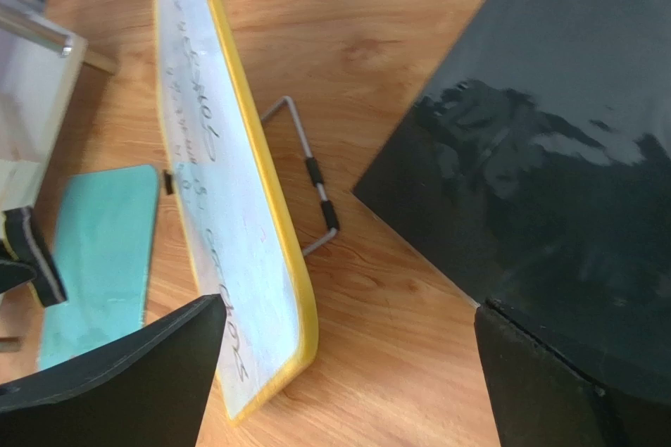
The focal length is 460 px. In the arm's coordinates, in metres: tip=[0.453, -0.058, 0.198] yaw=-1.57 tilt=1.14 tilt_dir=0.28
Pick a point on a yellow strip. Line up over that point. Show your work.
Yellow strip: at (293, 367)
Where the gripper would land: (495, 318)
Offset right in the picture ~ -0.037 m
Offset up in the picture ~ -0.022 m
Picture right, in the arm's axes = (cos(yaw), sin(yaw)) = (cos(-1.57), sin(-1.57)) = (0.001, -1.000)
Picture up, in the arm's axes = (-sin(yaw), cos(yaw)) = (1.000, 0.001)
Move = offset right * picture right + offset up * picture up = -0.037 * (0.001, -1.000) + (-0.022) * (1.000, 0.001) = (-0.022, 0.037) m
Target = tip + move = (0.453, -0.058) + (-0.022, 0.037) = (0.431, -0.021) m
Distance to move = sqrt((-0.022)**2 + 0.037**2) = 0.043 m
Lined up to begin with (within 0.02 m)? 0.043 >= 0.02, so no
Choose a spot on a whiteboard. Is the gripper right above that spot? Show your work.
Whiteboard: at (274, 324)
Where the gripper would land: (495, 318)
Offset right in the picture ~ -0.056 m
Offset up in the picture ~ -0.005 m
Picture right, in the arm's axes = (cos(yaw), sin(yaw)) = (cos(-1.57), sin(-1.57)) = (0.001, -1.000)
Picture up, in the arm's axes = (-sin(yaw), cos(yaw)) = (1.000, 0.001)
Move = offset right * picture right + offset up * picture up = -0.056 * (0.001, -1.000) + (-0.005) * (1.000, 0.001) = (-0.005, 0.056) m
Target = tip + move = (0.453, -0.058) + (-0.005, 0.056) = (0.448, -0.002) m
Distance to move = sqrt((-0.005)**2 + 0.056**2) = 0.056 m
Lined up (within 0.02 m)? 0.056 >= 0.02, so no
